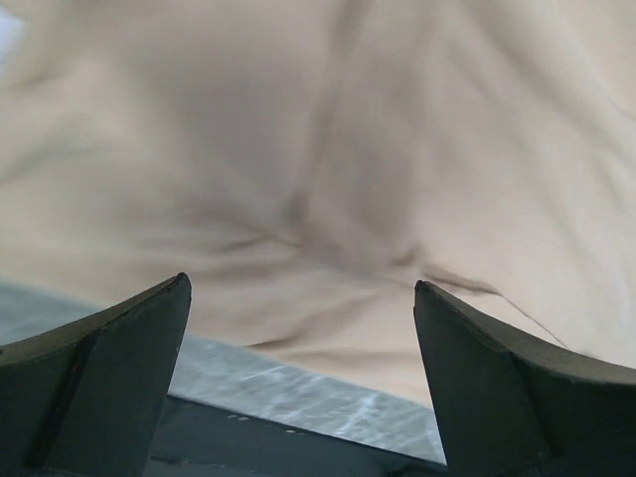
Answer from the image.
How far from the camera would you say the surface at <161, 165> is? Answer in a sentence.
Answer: The distance from the camera to the surface at <161, 165> is 17.0 centimetres.
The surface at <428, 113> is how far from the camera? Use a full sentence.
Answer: The distance between the camera and the surface at <428, 113> comes out to 18.7 centimetres.
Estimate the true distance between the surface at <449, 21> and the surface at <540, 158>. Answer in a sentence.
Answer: A straight line from the surface at <449, 21> to the surface at <540, 158> would be 10.3 centimetres long.
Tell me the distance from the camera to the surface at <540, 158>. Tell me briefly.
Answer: The surface at <540, 158> is at a depth of 22.1 centimetres.
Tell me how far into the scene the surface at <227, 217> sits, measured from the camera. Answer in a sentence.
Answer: The photo places the surface at <227, 217> at a depth of 19.4 centimetres.
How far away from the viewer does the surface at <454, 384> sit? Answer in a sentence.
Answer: The estimated depth of the surface at <454, 384> from the camera is 10.5 centimetres.
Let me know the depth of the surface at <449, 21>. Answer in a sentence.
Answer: In this image, the depth of the surface at <449, 21> is roughly 16.3 centimetres.
